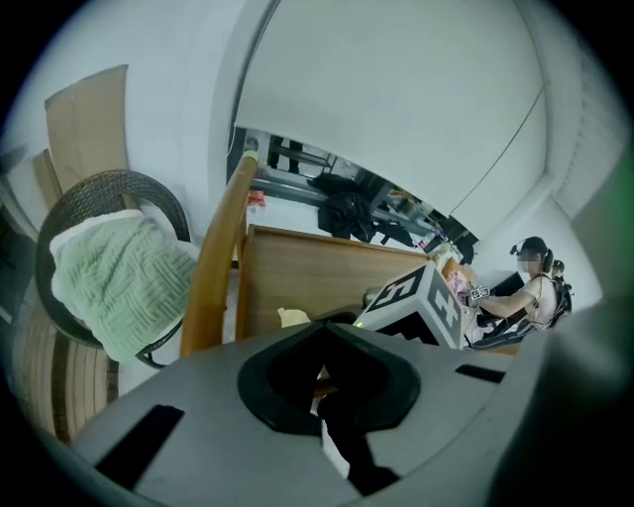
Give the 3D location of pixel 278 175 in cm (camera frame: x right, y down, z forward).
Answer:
(-30.3, -55.0, 99.6)

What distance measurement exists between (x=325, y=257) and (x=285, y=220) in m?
0.524

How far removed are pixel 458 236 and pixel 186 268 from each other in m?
2.671

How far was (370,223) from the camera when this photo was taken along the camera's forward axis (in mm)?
1024

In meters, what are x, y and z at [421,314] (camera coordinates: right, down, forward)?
(0.061, 0.038, 0.077)

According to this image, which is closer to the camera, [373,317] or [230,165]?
[373,317]

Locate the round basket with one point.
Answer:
(99, 188)

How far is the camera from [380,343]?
0.068 metres

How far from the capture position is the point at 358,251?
0.380m

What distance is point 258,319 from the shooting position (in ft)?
0.661

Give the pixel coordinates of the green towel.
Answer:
[119, 283]

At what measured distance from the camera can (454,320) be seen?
0.086 meters

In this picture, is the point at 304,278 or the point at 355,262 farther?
the point at 355,262

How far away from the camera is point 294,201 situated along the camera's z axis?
35.45 inches

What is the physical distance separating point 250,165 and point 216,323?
0.645 ft

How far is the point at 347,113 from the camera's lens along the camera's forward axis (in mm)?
495

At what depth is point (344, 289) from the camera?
298 mm

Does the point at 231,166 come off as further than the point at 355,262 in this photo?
Yes

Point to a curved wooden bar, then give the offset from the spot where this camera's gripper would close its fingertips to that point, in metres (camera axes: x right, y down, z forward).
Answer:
(214, 267), offset (-0.083, -0.042, -0.017)

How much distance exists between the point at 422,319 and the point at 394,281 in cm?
6.7
